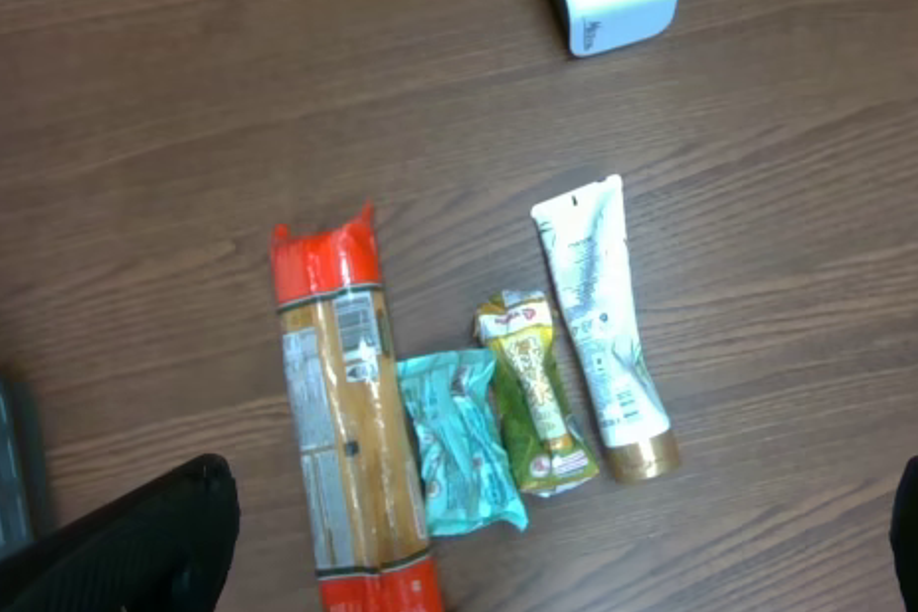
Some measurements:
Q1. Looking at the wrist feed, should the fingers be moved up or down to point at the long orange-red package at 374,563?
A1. down

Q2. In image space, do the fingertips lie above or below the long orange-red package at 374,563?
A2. above

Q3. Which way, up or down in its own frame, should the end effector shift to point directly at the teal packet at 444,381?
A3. down

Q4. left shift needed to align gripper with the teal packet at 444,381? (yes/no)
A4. yes

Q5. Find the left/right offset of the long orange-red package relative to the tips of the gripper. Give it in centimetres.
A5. left: 11.4 centimetres

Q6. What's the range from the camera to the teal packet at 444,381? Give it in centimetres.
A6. 43.6 centimetres

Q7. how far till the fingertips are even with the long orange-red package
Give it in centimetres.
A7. 21.0 centimetres

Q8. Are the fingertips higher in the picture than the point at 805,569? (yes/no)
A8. yes

